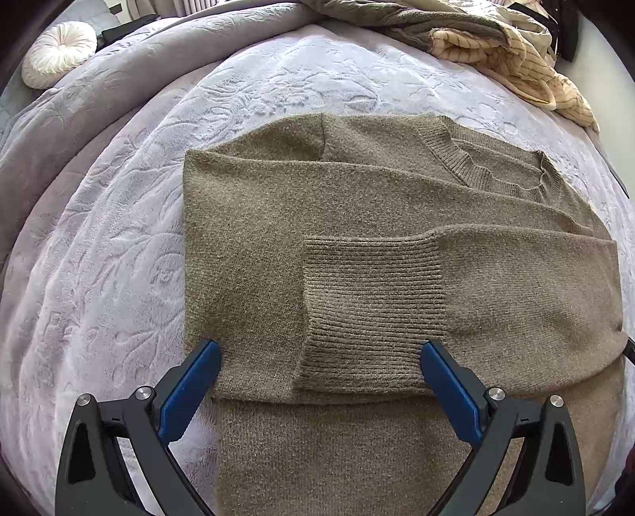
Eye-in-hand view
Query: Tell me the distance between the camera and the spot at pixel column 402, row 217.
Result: 13.3 cm
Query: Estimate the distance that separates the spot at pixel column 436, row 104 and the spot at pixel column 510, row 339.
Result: 21.8 cm
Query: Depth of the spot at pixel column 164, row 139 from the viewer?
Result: 15.3 cm
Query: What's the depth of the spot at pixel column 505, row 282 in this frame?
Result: 11.7 cm
